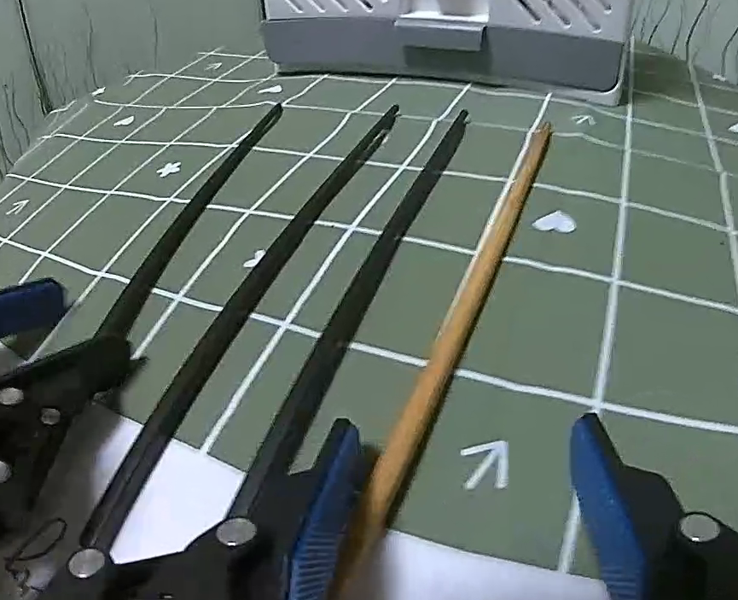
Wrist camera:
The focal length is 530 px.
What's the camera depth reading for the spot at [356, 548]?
approx. 11.2 cm

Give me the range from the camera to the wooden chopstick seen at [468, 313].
approx. 15.7 cm

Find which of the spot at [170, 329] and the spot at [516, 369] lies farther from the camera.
the spot at [170, 329]

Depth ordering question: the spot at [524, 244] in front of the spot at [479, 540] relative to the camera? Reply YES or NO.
NO

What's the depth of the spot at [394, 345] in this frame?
approx. 15.5 cm

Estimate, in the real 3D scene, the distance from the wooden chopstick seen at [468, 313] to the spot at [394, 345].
approx. 2.5 cm

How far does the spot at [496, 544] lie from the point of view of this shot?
approx. 10.8 cm

